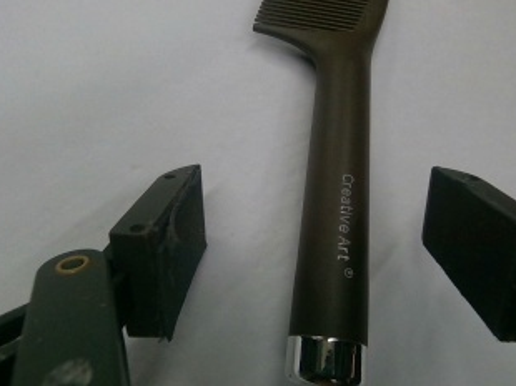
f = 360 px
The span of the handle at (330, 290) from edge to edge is 0.7 inches.
